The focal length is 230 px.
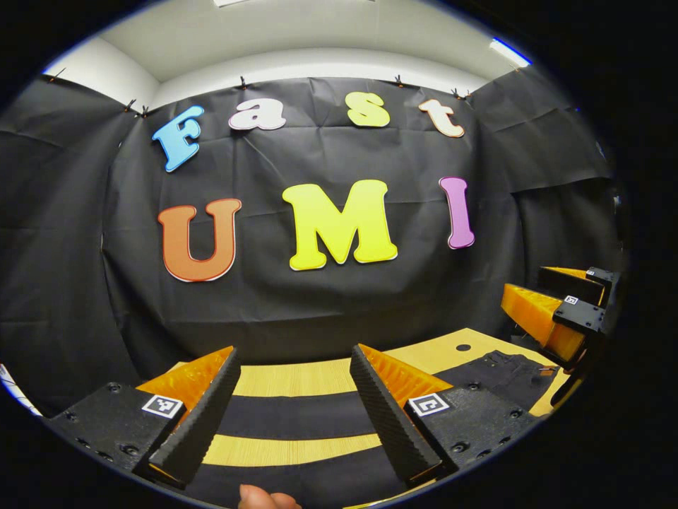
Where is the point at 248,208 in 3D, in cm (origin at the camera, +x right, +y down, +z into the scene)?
(-26.1, -15.7, 61.4)

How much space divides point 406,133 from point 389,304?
72.5 cm

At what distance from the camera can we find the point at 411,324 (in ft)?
2.112

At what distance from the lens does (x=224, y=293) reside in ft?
1.845

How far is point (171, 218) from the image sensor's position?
1.872ft

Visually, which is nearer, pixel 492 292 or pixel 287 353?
pixel 287 353

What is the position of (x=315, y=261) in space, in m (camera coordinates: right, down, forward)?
(-0.064, 0.023, 0.613)

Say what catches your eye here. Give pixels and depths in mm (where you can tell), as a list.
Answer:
- worktop [300, 378]: 500 mm
- jeans [300, 416]

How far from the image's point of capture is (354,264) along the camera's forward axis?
627mm

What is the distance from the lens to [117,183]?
534 millimetres

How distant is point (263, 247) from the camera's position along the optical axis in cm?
59.9

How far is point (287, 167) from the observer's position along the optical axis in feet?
2.161

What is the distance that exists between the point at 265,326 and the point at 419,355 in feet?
1.524

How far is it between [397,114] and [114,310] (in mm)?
1428

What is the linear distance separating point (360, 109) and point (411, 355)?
103.1cm

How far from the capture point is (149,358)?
1.621 ft

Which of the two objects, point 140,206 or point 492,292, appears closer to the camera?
point 140,206
